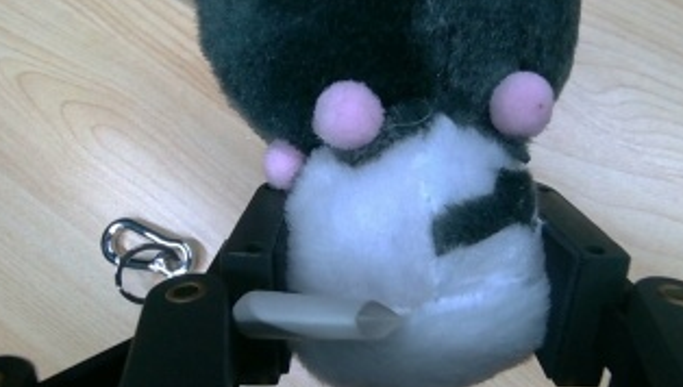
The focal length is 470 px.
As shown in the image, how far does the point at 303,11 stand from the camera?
7.6 centimetres

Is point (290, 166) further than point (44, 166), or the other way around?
point (44, 166)

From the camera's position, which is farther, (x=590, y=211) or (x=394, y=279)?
(x=590, y=211)

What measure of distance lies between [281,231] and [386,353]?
29mm

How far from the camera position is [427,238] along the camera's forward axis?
0.243ft

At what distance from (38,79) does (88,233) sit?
0.280 ft

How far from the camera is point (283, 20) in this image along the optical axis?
7.7 cm

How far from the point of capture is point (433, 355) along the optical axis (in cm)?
7.4

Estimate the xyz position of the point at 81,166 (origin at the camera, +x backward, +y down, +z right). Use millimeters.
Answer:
(-243, -14, -130)

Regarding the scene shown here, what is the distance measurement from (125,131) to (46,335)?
10.8cm

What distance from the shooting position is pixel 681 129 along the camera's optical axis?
0.20m

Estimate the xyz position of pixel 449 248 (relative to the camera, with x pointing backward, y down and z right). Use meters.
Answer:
(-0.074, 0.009, 0.017)

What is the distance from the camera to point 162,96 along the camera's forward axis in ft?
0.79

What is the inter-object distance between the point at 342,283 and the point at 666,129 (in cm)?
19.9

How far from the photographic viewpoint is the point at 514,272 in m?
0.08

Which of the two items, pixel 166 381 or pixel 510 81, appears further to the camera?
pixel 510 81

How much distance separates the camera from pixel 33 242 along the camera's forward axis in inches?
9.59

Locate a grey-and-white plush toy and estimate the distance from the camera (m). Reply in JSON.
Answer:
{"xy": [407, 153], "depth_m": 0.077}
